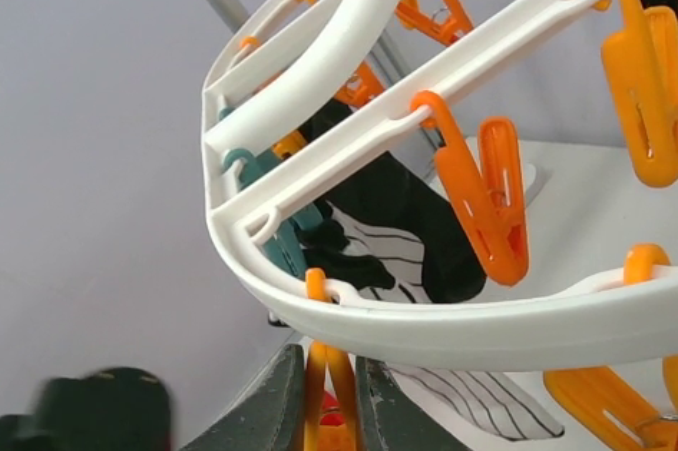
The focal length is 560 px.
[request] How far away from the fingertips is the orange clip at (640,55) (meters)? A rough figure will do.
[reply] 0.13
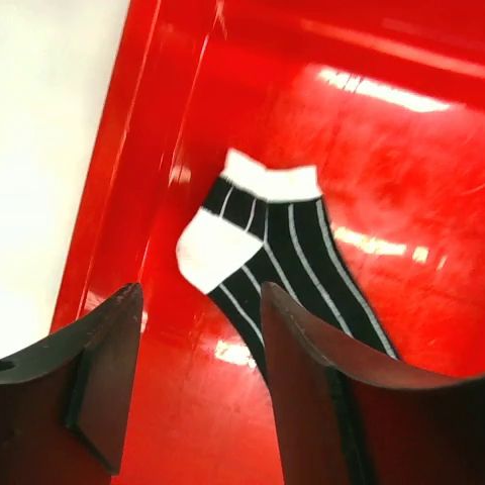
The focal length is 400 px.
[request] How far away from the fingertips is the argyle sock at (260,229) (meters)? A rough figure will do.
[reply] 0.10
